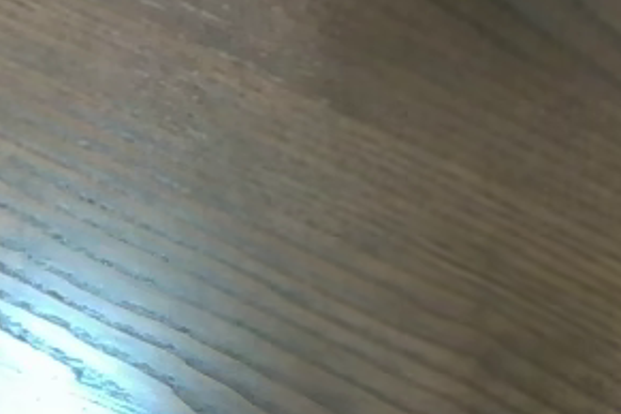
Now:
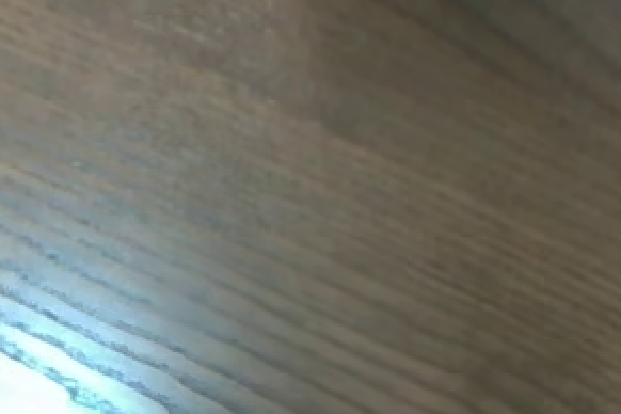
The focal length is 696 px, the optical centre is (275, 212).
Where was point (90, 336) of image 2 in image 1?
[96, 316]
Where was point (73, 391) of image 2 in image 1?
[79, 371]
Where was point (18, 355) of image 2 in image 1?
[23, 335]
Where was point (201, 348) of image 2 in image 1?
[207, 329]
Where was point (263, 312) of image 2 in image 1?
[269, 293]
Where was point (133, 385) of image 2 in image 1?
[139, 365]
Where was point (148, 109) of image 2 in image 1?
[153, 88]
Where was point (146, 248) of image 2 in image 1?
[151, 228]
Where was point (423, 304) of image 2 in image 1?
[431, 285]
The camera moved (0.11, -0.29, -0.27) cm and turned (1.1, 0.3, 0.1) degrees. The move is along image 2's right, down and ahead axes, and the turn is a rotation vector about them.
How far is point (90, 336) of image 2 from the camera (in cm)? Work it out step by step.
Same point in image 1: (96, 316)
Lens distortion: small
Without the rotation = (96, 316) rotated by (-1.1, -0.3, -0.1) degrees = (92, 330)
Disparity in y = 330 - 336 = -6 px, too small to triangulate
Depth ≈ 27.9 cm
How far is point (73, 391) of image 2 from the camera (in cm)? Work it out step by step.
Same point in image 1: (79, 371)
Lens distortion: small
Without the rotation = (79, 371) rotated by (-1.1, -0.3, -0.1) degrees = (74, 386)
Disparity in y = 386 - 391 = -5 px, too small to triangulate
Depth ≈ 28.0 cm
